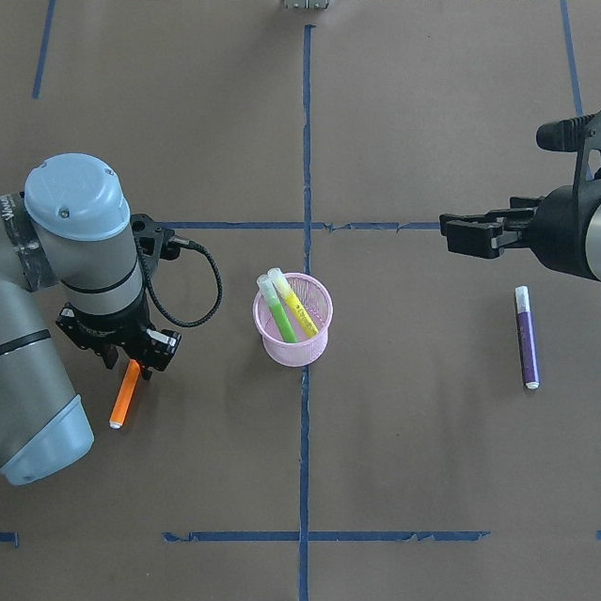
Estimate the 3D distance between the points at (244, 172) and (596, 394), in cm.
55.3
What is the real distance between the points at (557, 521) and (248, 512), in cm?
35.9
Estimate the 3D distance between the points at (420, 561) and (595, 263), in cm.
41.7
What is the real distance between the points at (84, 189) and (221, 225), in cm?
37.5
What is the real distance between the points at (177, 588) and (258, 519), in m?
0.115
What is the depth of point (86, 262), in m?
0.562
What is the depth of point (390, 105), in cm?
97.4
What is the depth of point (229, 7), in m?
1.033
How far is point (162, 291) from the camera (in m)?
0.861
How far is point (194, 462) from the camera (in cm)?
78.7
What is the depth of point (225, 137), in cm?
94.4
